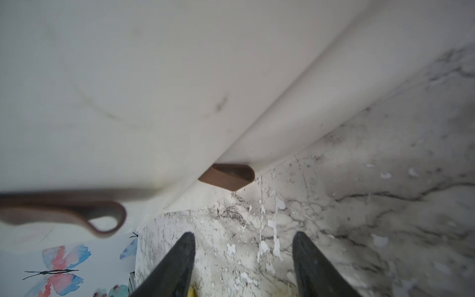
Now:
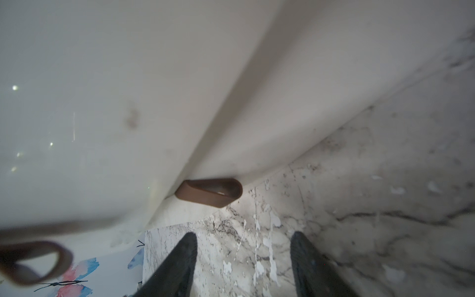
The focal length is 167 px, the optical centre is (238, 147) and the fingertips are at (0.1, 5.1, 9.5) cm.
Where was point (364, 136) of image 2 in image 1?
[361, 132]
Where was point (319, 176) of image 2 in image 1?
[322, 165]
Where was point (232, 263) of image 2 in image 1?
[236, 245]
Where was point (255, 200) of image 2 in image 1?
[261, 187]
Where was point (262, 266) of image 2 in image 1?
[266, 245]
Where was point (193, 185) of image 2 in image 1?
[217, 168]
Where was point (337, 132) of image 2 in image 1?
[339, 128]
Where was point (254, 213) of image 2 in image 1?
[259, 199]
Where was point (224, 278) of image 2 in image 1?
[227, 258]
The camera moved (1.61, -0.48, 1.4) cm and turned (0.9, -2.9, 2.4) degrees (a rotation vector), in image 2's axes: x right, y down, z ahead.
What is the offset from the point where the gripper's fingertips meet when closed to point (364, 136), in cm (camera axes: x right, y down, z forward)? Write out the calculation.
Match in image 1: (361, 132)
Lens distortion: small
With the camera's turn undone = (361, 132) rotated by (-0.9, 2.9, -2.4) degrees = (374, 129)
Parallax in x = 374 - 364 = 10 px
Pixels from centre = 374 - 238 = 136 px
Depth = (focal length · move right - pixels from centre · move ahead) / parallax = (167 · 1.61 - 136 · 1.4) / 10 = (268.87 - 190.4) / 10 = 78.47 / 10 = 7.8 cm
Right of the camera = (x - centre x) · depth / focal length = (364 - 238) · 7.8 / 167 = 5.9 cm
Down from the camera = (y - centre y) · depth / focal length = (136 - 147) · 7.8 / 167 = -0.5 cm
Offset = (right, down, depth) - fingertips = (5.9, -0.5, 7.8) - (0.1, 5.1, 9.5) = (5.8, -5.6, -1.7) cm
Between the fingers? no
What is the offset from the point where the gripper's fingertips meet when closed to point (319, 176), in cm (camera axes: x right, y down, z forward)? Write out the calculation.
Match in image 1: (322, 165)
Lens distortion: small
With the camera's turn undone = (322, 165) rotated by (-0.9, 2.9, -2.4) degrees = (334, 164)
Parallax in x = 334 - 319 = 15 px
Pixels from centre = 334 - 238 = 96 px
Depth = (focal length · move right - pixels from centre · move ahead) / parallax = (167 · 1.61 - 96 · 1.4) / 15 = (268.87 - 134.4) / 15 = 134.47 / 15 = 9.0 cm
Right of the camera ≈ 4.4 cm
Down from the camera ≈ 1.4 cm
Offset = (right, down, depth) - fingertips = (4.4, 1.4, 9.0) - (0.1, 5.1, 9.5) = (4.3, -3.7, -0.5) cm
Between the fingers? no
